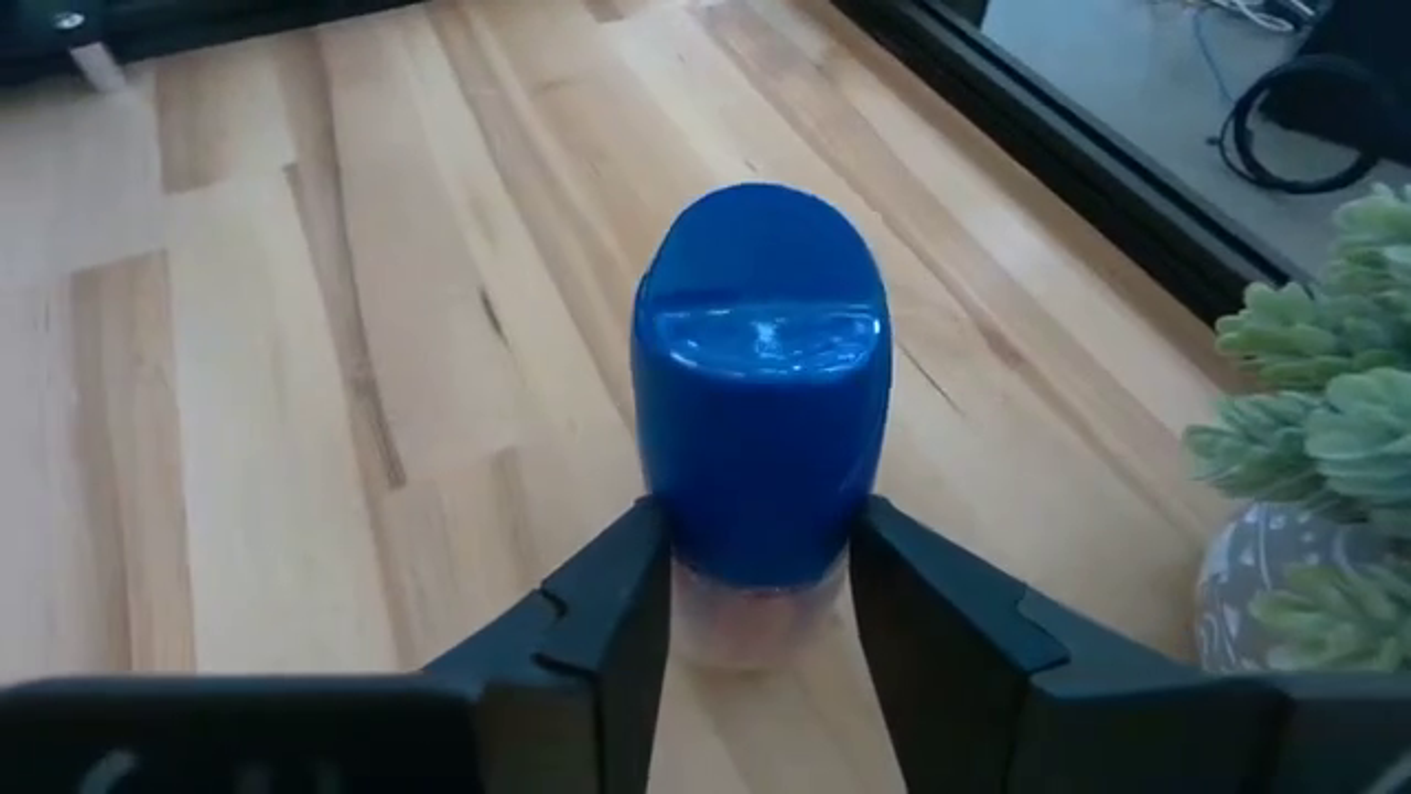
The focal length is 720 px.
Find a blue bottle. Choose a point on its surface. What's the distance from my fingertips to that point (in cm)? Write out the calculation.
Where the fingertips would meet: pixel (770, 524), depth ≈ 10.9 cm
Blue bottle: pixel (761, 398), depth ≈ 9.1 cm
Ahead = object depth − fingertip depth = 9.1 − 10.9 = -1.8 cm
Right of the fingertips ≈ -0.3 cm
Down from the fingertips ≈ -1.9 cm
Straight-line distance = √(ahead² + right² + down²) = √((-1.8)² + (-0.3)² + (-1.9)²) = 2.6 cm
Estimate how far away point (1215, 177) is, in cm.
159.1
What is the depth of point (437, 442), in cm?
19.6
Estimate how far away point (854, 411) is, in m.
0.10
